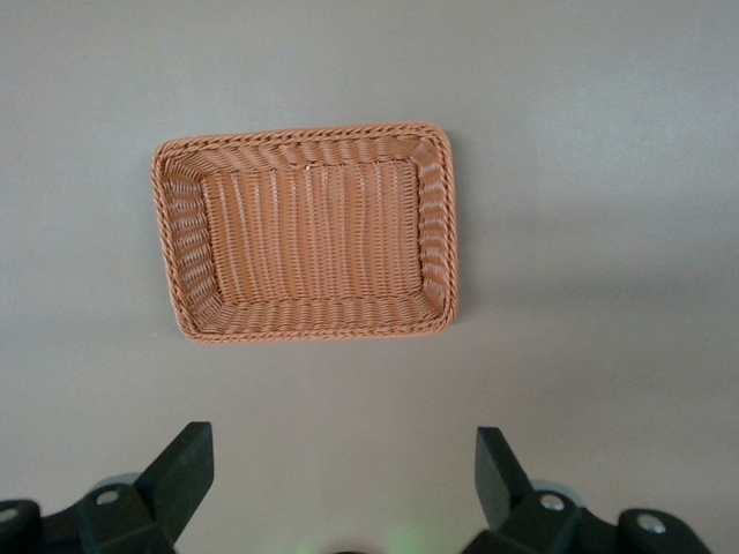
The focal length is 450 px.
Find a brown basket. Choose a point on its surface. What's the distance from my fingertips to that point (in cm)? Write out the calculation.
Where the fingertips would meet: pixel (345, 451), depth ≈ 16.4 cm
Brown basket: pixel (304, 233), depth ≈ 58.0 cm
Forward = object depth - fingertip depth = 58.0 - 16.4 = 41.6 cm
Right of the fingertips ≈ -7.9 cm
Down from the fingertips ≈ -12.5 cm
Distance = sqrt(forward^2 + right^2 + down^2) = sqrt(41.6^2 + (-7.9)^2 + (-12.5)^2) = 44.1 cm
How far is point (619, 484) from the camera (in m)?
0.642
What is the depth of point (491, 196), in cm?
56.6
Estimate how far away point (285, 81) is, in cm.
54.5
